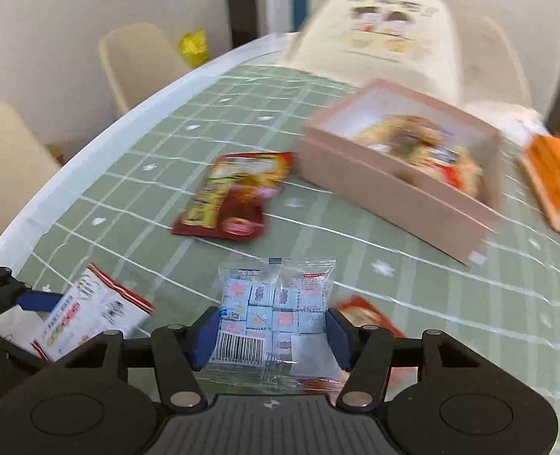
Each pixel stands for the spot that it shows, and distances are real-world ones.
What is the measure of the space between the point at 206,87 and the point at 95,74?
157.7 centimetres

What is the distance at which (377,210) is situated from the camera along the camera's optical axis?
0.27 m

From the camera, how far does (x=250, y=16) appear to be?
2757mm

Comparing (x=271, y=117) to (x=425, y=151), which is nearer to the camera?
(x=425, y=151)

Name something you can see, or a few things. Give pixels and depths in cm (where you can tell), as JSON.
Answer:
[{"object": "pink box", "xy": [346, 172], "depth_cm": 26.7}, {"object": "small orange-red pouch", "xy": [369, 316], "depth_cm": 19.7}, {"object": "orange carton", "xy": [553, 180]}]

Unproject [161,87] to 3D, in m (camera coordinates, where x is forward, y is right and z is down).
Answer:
(1.135, -0.526, -0.644)

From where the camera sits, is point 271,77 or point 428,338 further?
point 271,77

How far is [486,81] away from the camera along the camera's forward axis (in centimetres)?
45.6

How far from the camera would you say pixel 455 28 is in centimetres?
37.4

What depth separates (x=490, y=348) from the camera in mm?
179

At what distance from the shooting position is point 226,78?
53.3 cm

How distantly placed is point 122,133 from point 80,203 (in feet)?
0.53

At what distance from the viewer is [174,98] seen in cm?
48.4

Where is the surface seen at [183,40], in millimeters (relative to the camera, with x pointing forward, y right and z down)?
(1991, -791, -1593)

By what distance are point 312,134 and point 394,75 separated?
1.037ft

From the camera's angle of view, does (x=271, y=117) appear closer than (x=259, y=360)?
No

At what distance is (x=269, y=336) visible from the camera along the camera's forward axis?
123mm

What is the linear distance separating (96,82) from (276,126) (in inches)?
70.84
